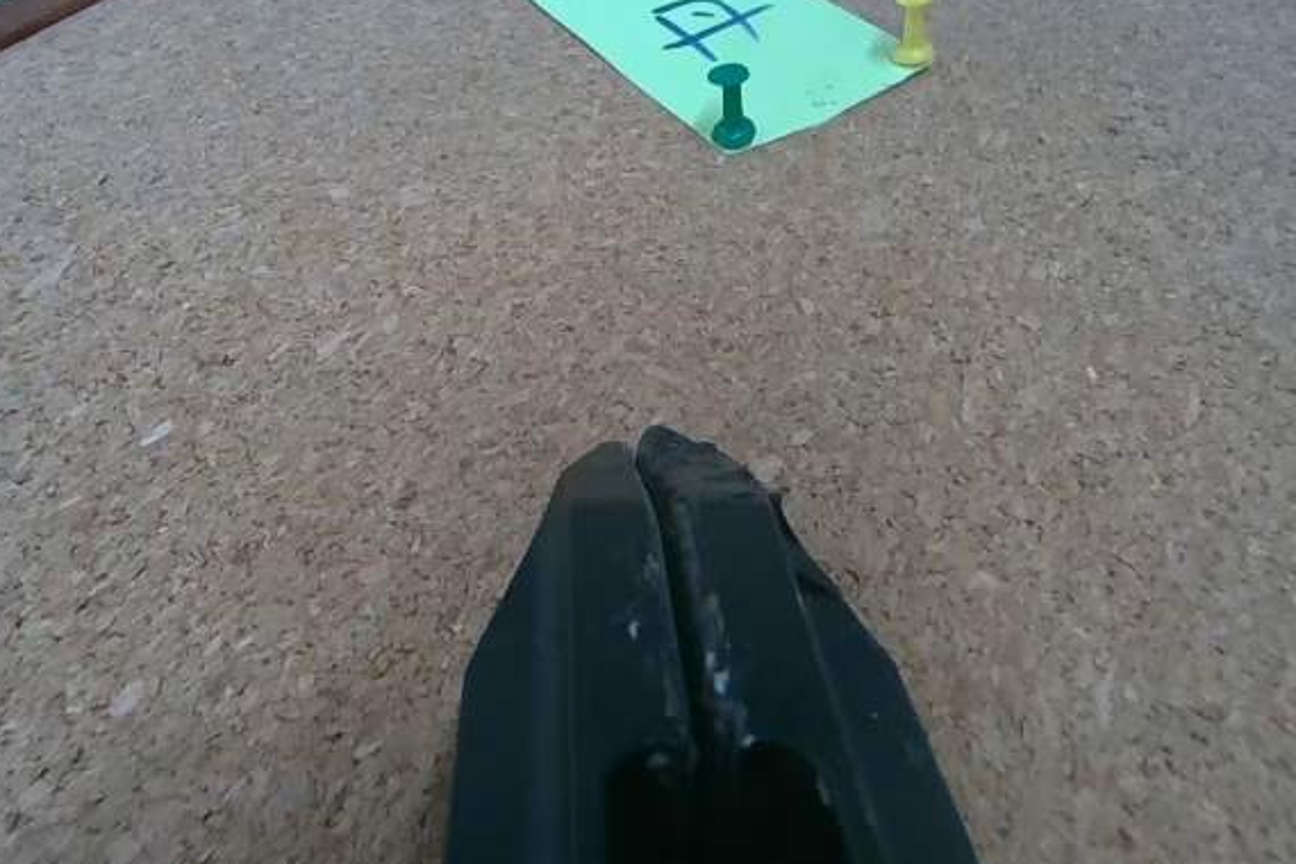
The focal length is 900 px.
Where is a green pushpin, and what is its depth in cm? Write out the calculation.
Pixel: (730, 105)
Edges: (728, 64), (735, 147)
Span in the image = √((735 - 728)² + (147 - 64)²) = 83 px
True span ≈ 1.4 cm
Depth = focal length × true span / span in the image = 900 × 1.4 / 83 = 15.2 cm
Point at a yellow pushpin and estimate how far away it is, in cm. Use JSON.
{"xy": [912, 26], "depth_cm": 16.6}
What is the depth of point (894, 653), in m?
0.092
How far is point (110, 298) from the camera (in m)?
0.132
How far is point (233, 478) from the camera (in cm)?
11.0
